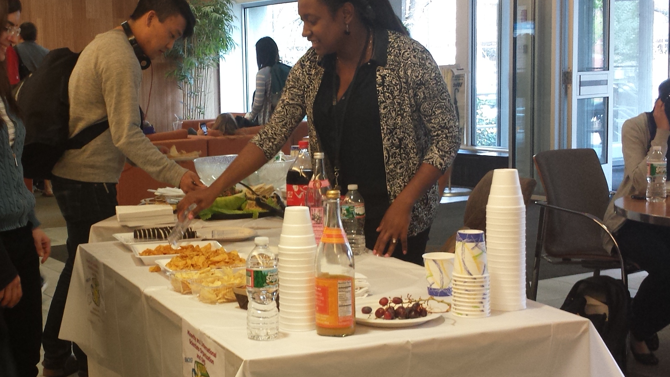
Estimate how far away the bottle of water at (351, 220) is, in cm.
263.9
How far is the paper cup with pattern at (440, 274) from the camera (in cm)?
213.5
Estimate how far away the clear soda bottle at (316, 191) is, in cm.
268.6
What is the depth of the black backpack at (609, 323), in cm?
362.7
